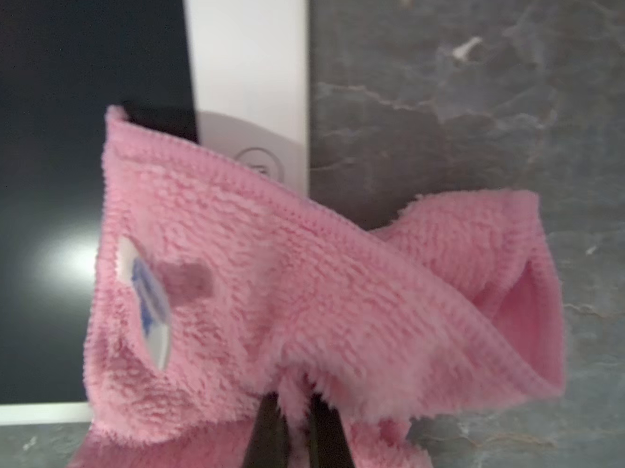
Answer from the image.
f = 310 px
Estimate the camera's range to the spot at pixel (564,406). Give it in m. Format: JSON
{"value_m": 0.124}
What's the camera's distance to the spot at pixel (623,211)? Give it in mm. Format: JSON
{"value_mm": 102}
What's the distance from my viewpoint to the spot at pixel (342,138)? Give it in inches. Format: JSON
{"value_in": 3.4}
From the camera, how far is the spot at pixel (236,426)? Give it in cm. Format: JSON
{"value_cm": 9.2}
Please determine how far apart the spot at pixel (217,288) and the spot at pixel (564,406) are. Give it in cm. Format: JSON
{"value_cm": 13.5}
